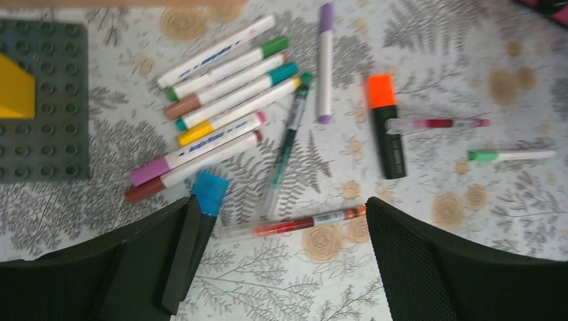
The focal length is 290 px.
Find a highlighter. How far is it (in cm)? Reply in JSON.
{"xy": [379, 83], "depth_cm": 28.7}
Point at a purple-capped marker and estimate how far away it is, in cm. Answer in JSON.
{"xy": [326, 23], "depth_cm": 28.5}
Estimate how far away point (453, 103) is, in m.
0.324
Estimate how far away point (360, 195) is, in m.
0.286
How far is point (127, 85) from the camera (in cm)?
24.3
